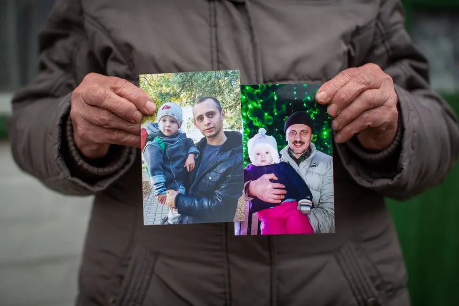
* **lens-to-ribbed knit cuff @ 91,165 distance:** 26.5 in.
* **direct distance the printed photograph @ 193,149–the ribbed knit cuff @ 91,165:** 5.1 in.
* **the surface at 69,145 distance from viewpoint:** 25.6 in.
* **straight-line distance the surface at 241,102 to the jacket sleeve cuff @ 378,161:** 6.7 in.
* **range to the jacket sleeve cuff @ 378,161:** 26.4 in.
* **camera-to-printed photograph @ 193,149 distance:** 24.2 in.
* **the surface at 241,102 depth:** 24.2 in.
